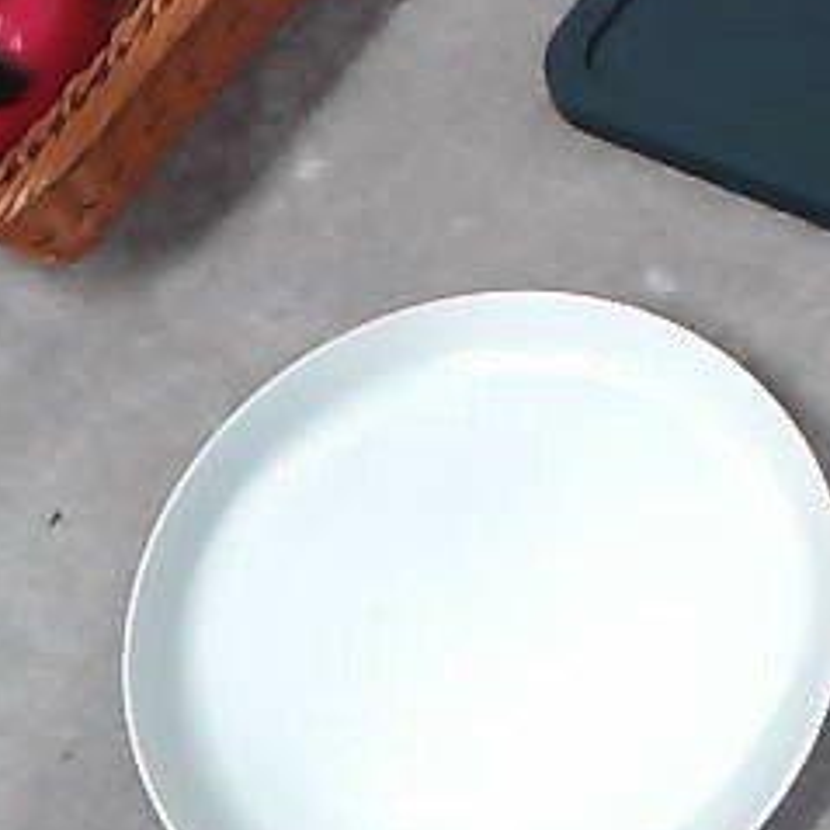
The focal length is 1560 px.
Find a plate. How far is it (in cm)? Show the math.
Position in the image: (487, 612)
Edge pixels: (152, 800), (817, 468)
Span in the image = √((817 − 152)² + (800 − 468)²) = 743 px
Actual span ≈ 18.4 cm
Distance from the camera = focal length × actual span ÷ span in the image = 1560 × 18.4 ÷ 743 = 38.6 cm
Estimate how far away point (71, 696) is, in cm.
44.0
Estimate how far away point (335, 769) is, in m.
0.40
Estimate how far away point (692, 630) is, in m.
0.38
